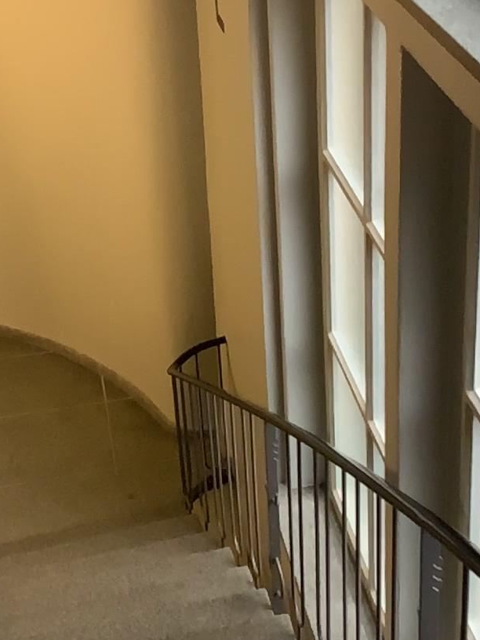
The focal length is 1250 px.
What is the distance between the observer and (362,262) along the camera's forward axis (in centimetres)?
340

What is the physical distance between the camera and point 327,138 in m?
4.30

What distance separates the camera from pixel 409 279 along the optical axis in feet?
10.9

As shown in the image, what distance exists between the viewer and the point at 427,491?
3.63 m

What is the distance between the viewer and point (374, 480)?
3.64 m

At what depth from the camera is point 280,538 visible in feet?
14.9

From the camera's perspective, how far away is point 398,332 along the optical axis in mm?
3437
